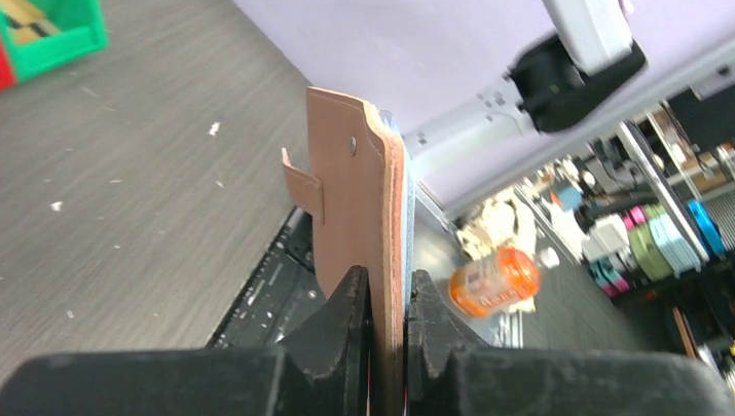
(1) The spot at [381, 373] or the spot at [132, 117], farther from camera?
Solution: the spot at [132, 117]
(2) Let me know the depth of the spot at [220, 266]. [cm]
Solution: around 52.3 centimeters
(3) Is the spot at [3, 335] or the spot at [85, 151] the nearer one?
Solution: the spot at [3, 335]
